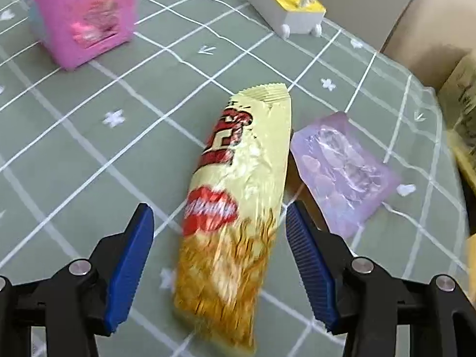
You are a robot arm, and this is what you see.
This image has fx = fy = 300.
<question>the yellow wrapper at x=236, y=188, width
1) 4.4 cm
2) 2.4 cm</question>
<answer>1</answer>
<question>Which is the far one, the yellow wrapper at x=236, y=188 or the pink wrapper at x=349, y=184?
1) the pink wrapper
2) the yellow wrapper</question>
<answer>1</answer>
